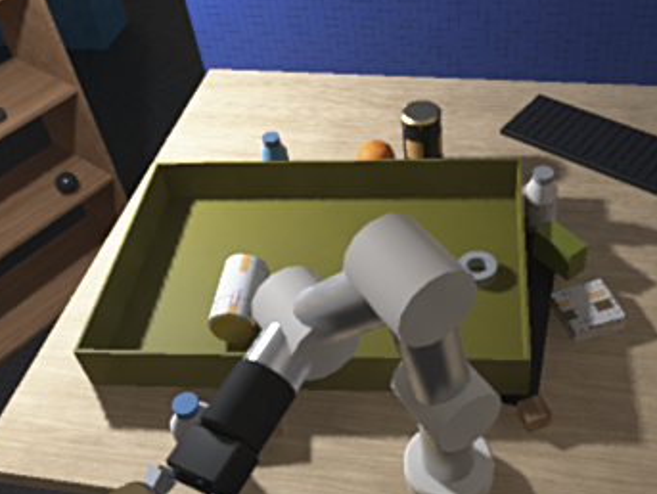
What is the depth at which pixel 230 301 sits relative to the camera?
112.6 centimetres

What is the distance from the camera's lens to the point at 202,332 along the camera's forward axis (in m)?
1.181

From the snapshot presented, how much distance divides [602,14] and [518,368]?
0.739 metres

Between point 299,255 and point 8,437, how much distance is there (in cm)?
48.2

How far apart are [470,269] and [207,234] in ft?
1.422

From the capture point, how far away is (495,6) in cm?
144.6

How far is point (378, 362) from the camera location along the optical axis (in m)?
1.022

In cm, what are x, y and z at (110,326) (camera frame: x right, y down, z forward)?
(-31.6, 11.6, 118.9)

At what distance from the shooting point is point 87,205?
2.823 meters

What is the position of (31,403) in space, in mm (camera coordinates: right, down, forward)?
(-408, 216, 1134)

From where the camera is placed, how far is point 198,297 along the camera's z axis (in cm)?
123.2

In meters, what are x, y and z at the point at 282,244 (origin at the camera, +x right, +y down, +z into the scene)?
(-0.073, -0.004, 1.292)

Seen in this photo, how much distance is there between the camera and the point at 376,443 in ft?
3.319

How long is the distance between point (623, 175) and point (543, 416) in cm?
50.3

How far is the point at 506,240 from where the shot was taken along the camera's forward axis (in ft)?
4.047

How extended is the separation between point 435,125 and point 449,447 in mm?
618

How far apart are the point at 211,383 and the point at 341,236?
1.078 feet

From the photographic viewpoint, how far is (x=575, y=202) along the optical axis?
128.0 centimetres
